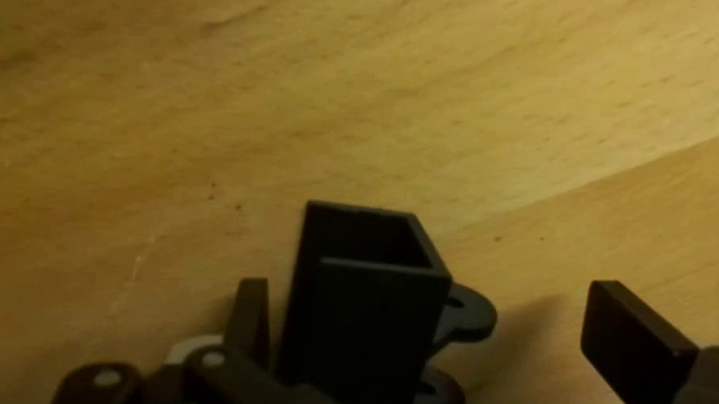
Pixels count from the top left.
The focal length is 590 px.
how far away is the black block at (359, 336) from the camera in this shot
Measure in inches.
5.4 in
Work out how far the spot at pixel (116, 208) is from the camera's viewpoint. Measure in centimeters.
15.3 cm
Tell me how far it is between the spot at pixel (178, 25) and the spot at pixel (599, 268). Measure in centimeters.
14.0 cm
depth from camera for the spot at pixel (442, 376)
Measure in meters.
0.187 m
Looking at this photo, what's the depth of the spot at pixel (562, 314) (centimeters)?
19.1 cm
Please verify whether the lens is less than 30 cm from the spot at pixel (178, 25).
Yes
